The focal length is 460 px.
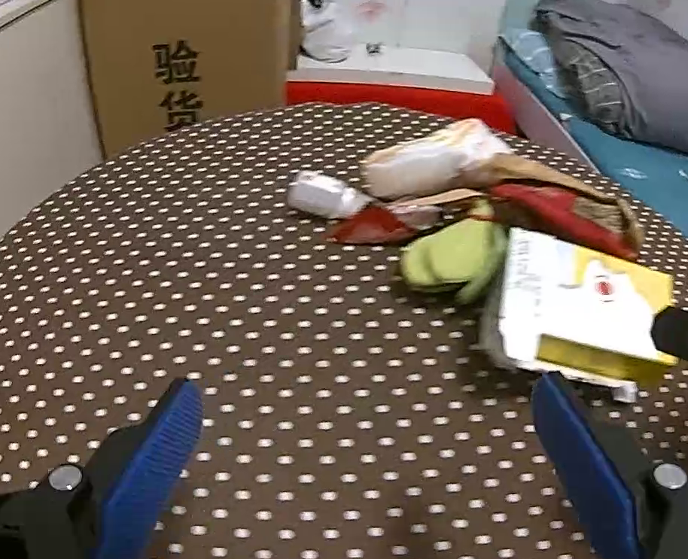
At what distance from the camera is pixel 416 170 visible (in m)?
0.27

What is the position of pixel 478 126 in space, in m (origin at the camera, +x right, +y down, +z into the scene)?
(0.097, -0.110, 0.311)

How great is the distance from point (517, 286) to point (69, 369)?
219 millimetres

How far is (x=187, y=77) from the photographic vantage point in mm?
905

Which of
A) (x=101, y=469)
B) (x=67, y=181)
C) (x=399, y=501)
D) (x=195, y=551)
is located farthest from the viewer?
(x=67, y=181)

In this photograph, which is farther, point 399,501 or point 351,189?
point 351,189

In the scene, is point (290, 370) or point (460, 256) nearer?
point (290, 370)

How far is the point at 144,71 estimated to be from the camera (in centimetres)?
87.7

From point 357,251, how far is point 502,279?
0.303 ft

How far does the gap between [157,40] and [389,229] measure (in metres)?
0.85

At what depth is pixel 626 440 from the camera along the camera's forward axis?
7.7 cm

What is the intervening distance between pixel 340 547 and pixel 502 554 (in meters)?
0.07

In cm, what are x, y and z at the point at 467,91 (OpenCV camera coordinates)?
(40.1, -61.1, 138.1)

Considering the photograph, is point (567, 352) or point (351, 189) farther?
point (351, 189)

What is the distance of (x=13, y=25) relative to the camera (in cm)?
55.8

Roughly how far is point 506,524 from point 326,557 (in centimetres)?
7.5

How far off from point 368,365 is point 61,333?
0.16m

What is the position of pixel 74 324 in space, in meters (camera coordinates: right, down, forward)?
(-0.145, 0.026, 0.218)

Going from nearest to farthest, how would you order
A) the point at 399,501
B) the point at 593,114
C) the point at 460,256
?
1. the point at 399,501
2. the point at 460,256
3. the point at 593,114

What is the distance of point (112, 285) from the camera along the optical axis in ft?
0.79

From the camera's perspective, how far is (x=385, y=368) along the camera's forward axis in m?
0.22

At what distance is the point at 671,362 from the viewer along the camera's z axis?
0.577ft

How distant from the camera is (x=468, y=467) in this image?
186 millimetres
